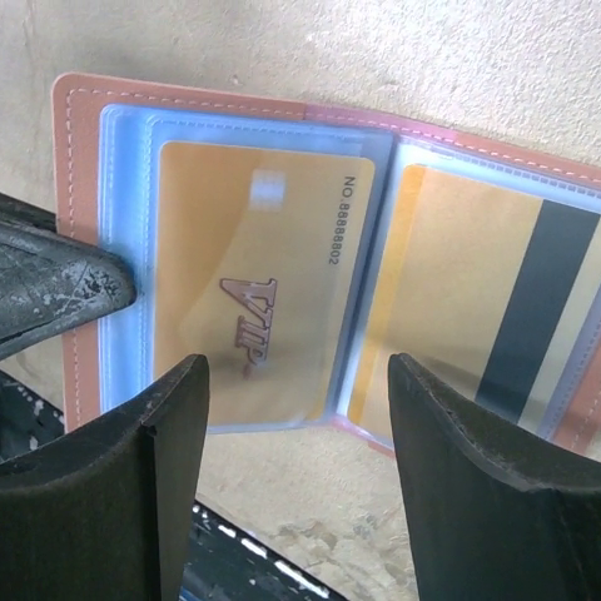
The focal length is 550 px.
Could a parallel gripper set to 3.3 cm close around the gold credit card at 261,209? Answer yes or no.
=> No.
